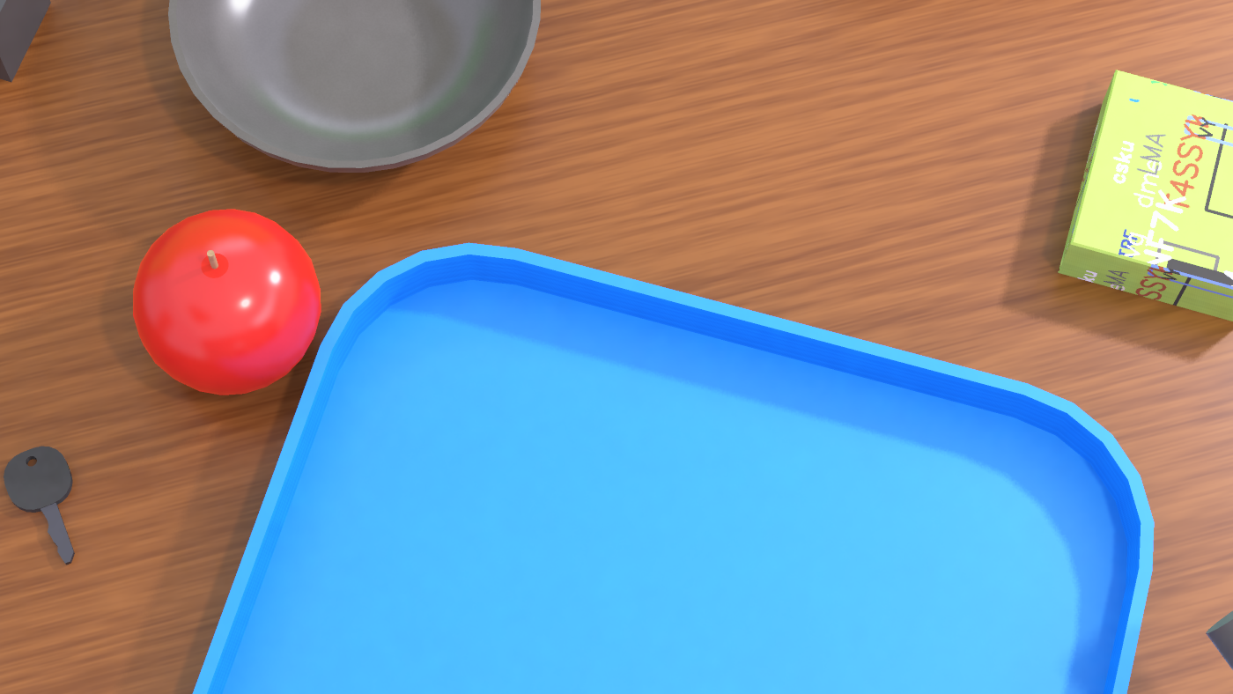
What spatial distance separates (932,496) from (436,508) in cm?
18.0

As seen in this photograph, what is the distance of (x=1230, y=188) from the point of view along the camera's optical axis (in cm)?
89.1

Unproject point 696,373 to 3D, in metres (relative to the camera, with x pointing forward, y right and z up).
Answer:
(0.885, 0.030, -0.010)

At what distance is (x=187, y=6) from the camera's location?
916mm

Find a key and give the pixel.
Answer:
[42, 490]

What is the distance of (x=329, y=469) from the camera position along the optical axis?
0.87m

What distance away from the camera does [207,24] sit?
924 millimetres

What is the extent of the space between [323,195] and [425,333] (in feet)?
0.24

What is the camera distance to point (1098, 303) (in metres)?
0.90

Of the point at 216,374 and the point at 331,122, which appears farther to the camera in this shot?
the point at 331,122

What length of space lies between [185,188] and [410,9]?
0.12 m

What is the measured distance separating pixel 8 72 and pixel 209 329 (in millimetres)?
168

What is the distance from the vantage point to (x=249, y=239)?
0.84 meters

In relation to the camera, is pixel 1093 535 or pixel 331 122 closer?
pixel 1093 535

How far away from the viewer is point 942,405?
881 millimetres

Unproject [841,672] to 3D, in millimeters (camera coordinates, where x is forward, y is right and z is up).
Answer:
(841, 79, -115)

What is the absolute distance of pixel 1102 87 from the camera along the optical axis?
3.077ft
